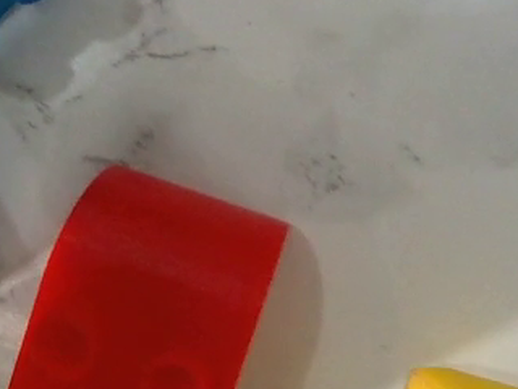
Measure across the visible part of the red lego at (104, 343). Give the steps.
Real size ≈ 3.0 cm
Endpoints: (31, 318), (233, 387)
Size in the image = sqrt((233 - 31)^2 + (387 - 318)^2) = 213 px
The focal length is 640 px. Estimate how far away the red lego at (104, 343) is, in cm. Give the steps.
Distance from the camera = focal length * real size / size in the image = 640 * 3.0 / 213 = 9.0 cm
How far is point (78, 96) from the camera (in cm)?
11.2
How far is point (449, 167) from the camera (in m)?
0.100
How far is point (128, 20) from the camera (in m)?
0.111
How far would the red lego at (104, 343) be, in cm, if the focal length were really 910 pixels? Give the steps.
Distance from the camera = focal length * real size / size in the image = 910 * 3.0 / 213 = 12.8 cm
